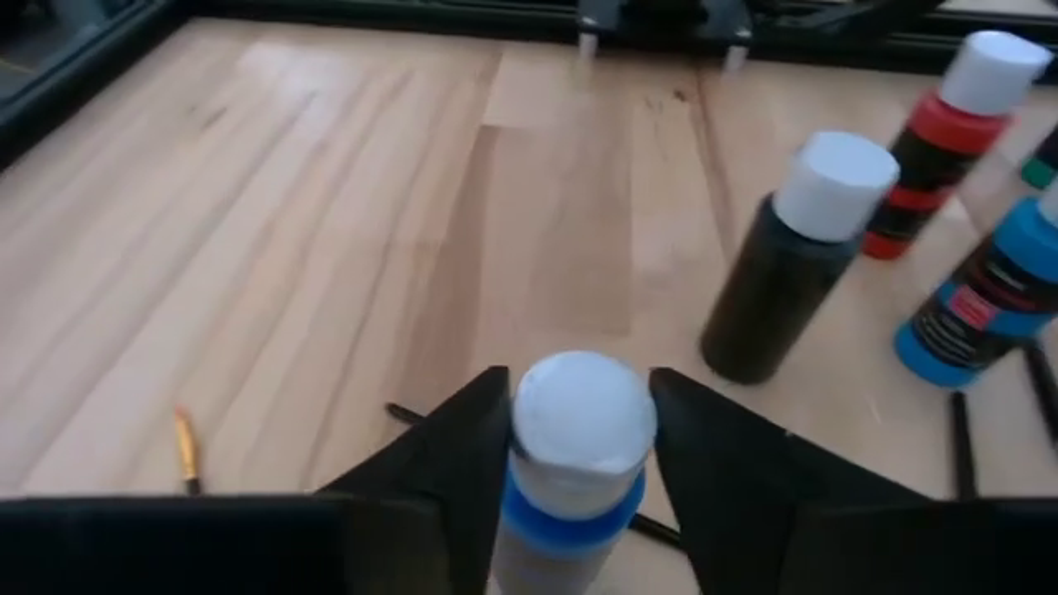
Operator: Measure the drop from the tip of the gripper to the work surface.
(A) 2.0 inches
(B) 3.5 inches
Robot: B
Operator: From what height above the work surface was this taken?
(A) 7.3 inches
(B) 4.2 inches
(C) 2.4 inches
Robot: A
